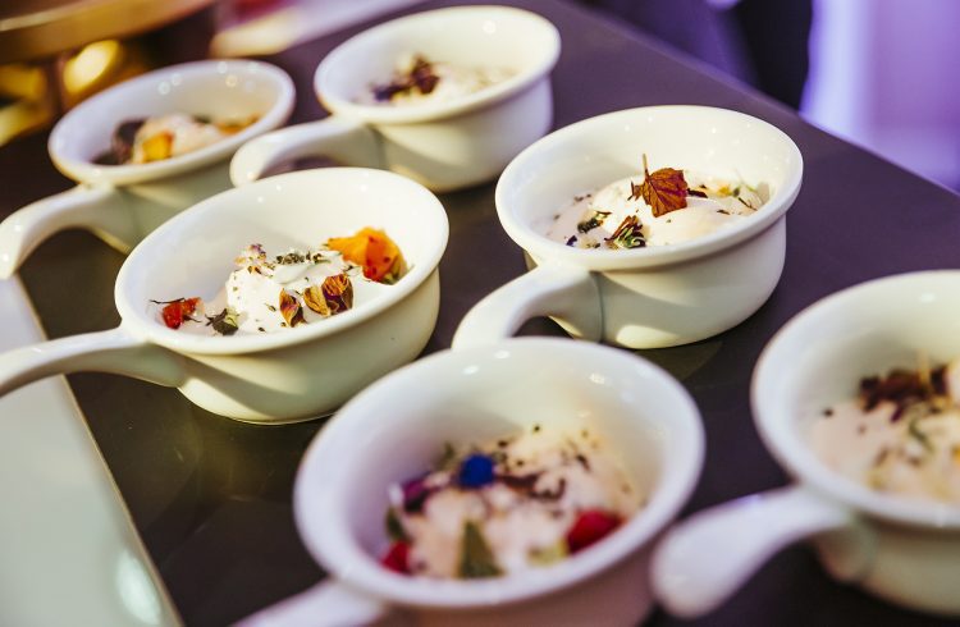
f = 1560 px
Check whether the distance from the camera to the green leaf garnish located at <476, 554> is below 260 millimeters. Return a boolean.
false
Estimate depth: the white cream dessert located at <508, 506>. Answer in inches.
15.8
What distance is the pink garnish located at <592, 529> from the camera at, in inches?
15.2
